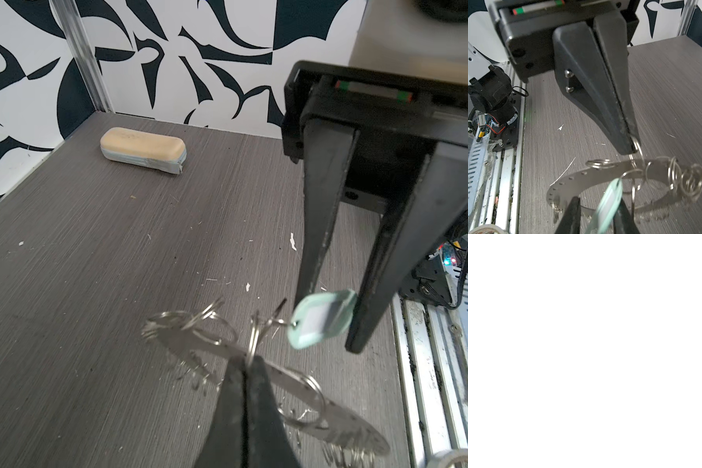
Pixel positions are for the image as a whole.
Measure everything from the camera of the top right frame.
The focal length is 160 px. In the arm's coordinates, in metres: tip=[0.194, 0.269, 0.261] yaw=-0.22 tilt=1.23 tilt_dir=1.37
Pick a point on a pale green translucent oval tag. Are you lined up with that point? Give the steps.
Pale green translucent oval tag: pixel (610, 197)
Going straight down, the gripper lands at: (595, 203)
Gap right in the picture ≈ 0.008 m
Gap up in the picture ≈ 0.000 m
Picture right, in the arm's axes = (cos(yaw), sin(yaw)) = (cos(-0.22), sin(-0.22)) = (0.976, -0.218)
Picture up, in the arm's axes = (-sin(yaw), cos(yaw)) = (0.218, 0.976)
Move = gap right · picture right + gap up · picture up = 0.008 · (0.976, -0.218) + 0.000 · (0.218, 0.976) = (0.008, -0.002) m
Goal = tip + move = (0.194, 0.269) + (0.008, -0.002) = (0.202, 0.267) m
Length of the move = √(0.008² + (-0.002)²) = 0.008 m
Lined up (within 0.02 m)? 0.008 < 0.02, so yes
